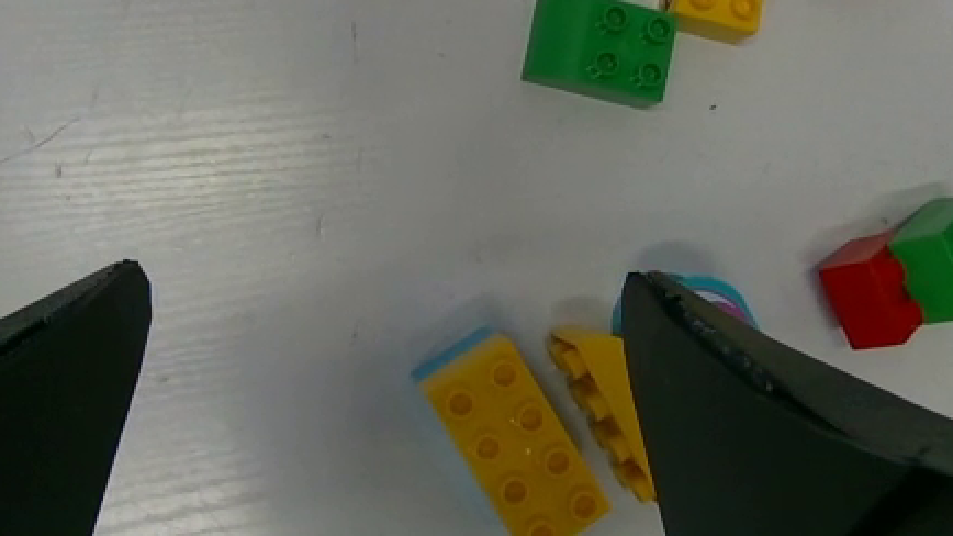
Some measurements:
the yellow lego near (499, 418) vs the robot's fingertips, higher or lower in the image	lower
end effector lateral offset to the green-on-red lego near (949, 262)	0.185 m to the right
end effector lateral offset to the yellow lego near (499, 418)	0.031 m to the right
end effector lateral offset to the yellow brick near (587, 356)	0.061 m to the right
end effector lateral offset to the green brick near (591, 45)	0.064 m to the right
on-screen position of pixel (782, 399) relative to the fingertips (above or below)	below
